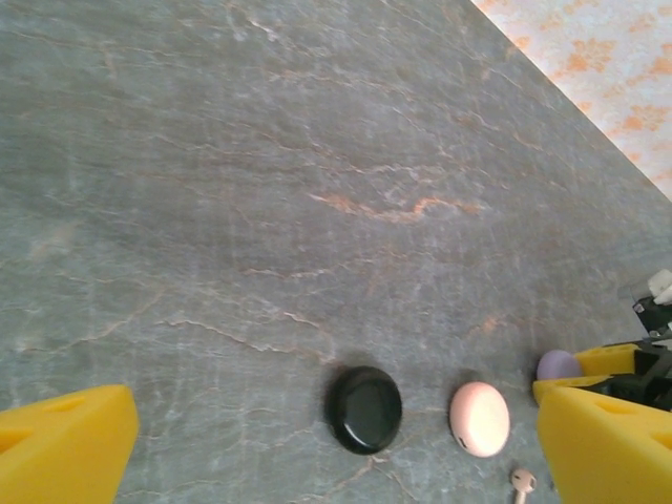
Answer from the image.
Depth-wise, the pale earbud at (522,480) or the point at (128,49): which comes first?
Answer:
the point at (128,49)
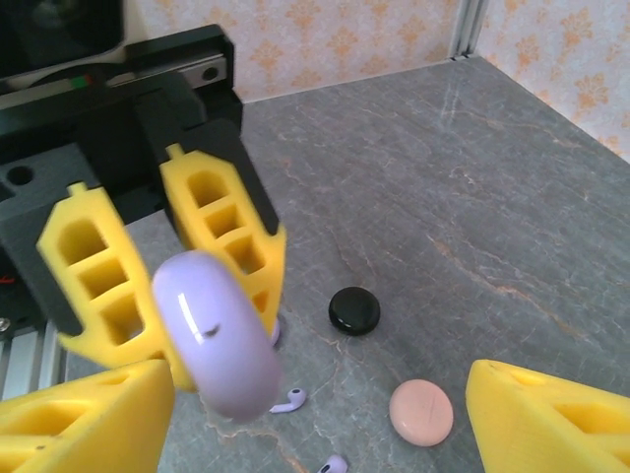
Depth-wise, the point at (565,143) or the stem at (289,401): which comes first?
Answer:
the stem at (289,401)
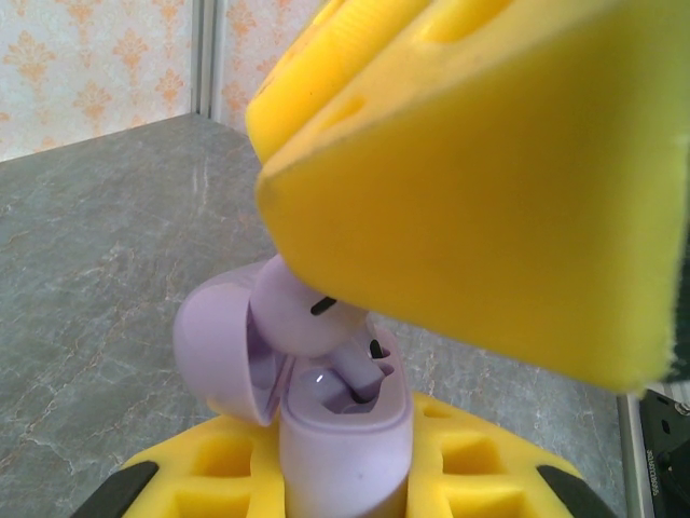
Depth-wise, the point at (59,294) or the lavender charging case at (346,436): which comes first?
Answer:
the lavender charging case at (346,436)
